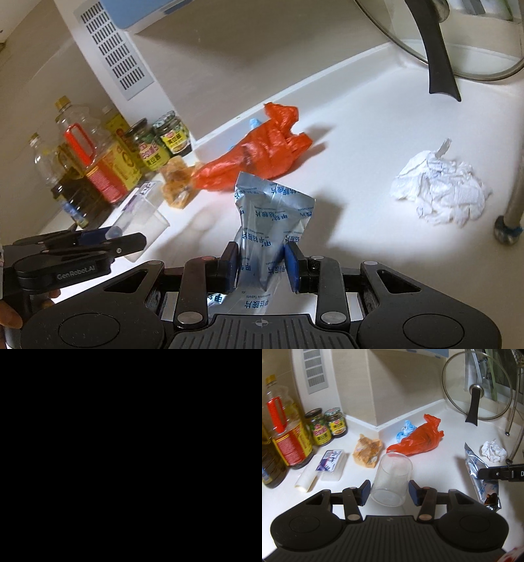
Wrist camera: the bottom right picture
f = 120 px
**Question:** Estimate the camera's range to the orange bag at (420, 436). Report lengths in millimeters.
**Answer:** About 281 mm

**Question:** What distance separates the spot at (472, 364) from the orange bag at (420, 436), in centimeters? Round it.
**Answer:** About 51 cm

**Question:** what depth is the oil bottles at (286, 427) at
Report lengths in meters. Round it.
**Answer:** About 0.23 m

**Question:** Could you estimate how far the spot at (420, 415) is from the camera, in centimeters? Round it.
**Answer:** About 42 cm

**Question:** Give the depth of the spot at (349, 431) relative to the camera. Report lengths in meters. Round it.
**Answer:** About 0.44 m

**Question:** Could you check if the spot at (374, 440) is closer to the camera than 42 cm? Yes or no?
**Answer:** Yes

